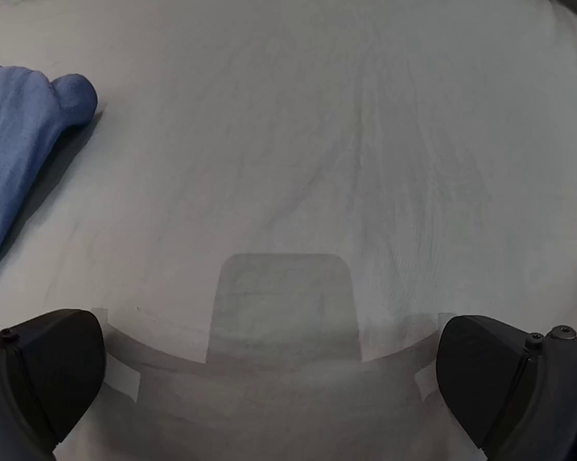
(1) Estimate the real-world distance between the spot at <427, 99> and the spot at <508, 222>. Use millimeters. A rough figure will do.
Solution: approx. 88 millimetres
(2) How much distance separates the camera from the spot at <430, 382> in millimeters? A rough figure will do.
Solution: approx. 83 millimetres
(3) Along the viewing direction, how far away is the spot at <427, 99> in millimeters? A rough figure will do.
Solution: approx. 153 millimetres
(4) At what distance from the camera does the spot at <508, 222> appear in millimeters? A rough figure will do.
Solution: approx. 116 millimetres
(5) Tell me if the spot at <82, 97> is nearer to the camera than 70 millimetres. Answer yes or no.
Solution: no
